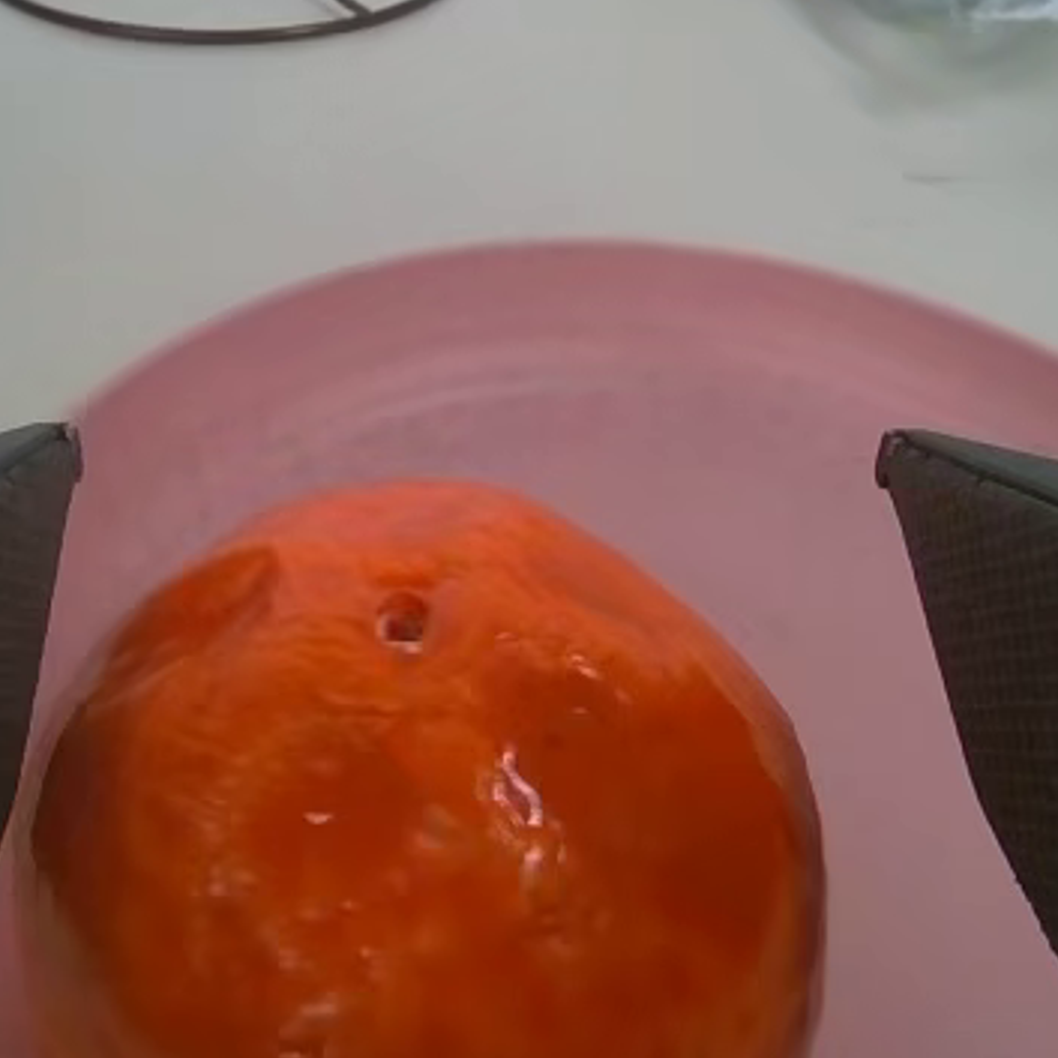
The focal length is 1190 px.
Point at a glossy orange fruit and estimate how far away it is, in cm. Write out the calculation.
Location: (418, 804)
Endpoints: (43, 785), (804, 785)
Size in pixels = 804 − 43 = 761 px
Physical size ≈ 5.1 cm
Distance = focal length × physical size ÷ size in pixels = 1190 × 5.1 ÷ 761 = 8.0 cm
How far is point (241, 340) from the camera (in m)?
0.187
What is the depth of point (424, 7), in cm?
34.7
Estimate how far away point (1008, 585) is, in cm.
8.3
